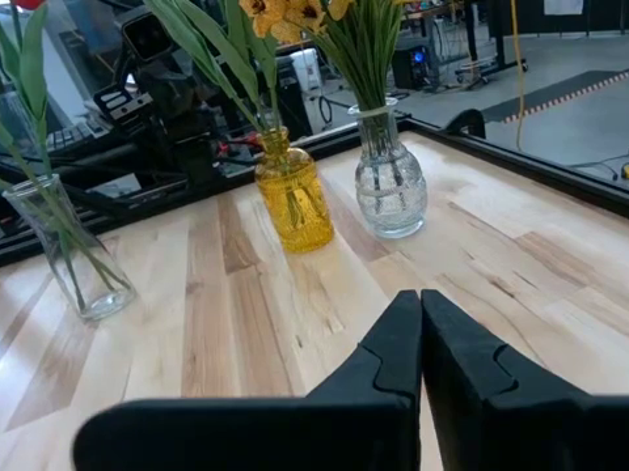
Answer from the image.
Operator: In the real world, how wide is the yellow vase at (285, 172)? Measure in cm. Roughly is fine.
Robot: 6 cm
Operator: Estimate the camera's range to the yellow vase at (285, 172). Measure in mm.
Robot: 429 mm
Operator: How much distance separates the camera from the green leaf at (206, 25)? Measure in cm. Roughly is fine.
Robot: 35 cm
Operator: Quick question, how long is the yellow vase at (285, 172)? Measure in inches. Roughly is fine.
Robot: 5 in
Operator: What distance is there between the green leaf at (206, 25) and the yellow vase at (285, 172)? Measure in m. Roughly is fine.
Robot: 0.14 m
